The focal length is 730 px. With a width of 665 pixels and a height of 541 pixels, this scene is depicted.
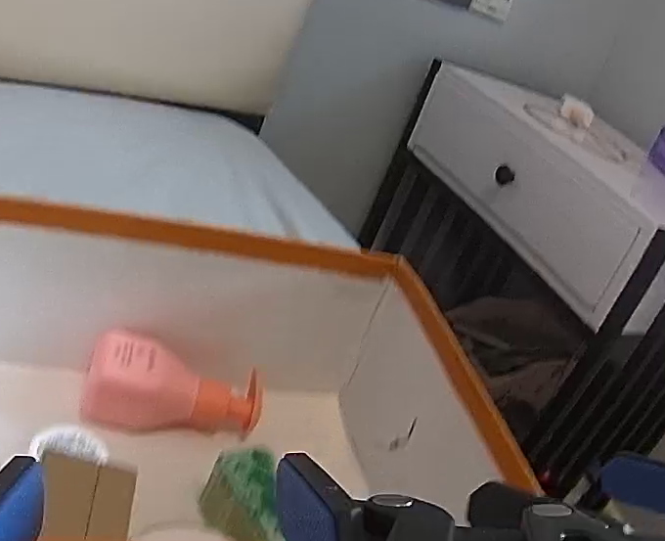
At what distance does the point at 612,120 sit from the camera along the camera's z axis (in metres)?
1.303

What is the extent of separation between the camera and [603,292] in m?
0.839

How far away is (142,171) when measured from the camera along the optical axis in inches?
27.17

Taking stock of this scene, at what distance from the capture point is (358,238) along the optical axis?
128.0 cm

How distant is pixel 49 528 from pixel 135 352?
150 millimetres

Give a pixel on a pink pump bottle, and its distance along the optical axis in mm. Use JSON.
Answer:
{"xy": [147, 391], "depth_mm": 390}

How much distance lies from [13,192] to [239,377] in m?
0.271

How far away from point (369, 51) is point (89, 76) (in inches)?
17.52

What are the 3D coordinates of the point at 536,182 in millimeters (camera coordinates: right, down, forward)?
(272, -114, 935)

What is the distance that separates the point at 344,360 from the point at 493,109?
63.3 centimetres

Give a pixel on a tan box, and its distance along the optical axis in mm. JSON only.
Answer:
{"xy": [93, 496], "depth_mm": 286}

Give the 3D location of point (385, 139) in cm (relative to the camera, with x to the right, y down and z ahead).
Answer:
(9.1, -21.1, 117.9)

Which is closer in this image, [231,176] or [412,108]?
[231,176]

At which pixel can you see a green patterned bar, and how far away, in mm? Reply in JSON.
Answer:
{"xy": [242, 489], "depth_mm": 344}

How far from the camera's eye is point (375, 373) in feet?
1.499

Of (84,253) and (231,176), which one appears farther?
(231,176)

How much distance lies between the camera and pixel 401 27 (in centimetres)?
107.3

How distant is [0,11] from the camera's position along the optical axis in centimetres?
70.6

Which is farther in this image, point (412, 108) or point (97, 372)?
point (412, 108)

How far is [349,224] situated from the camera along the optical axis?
1.252 m
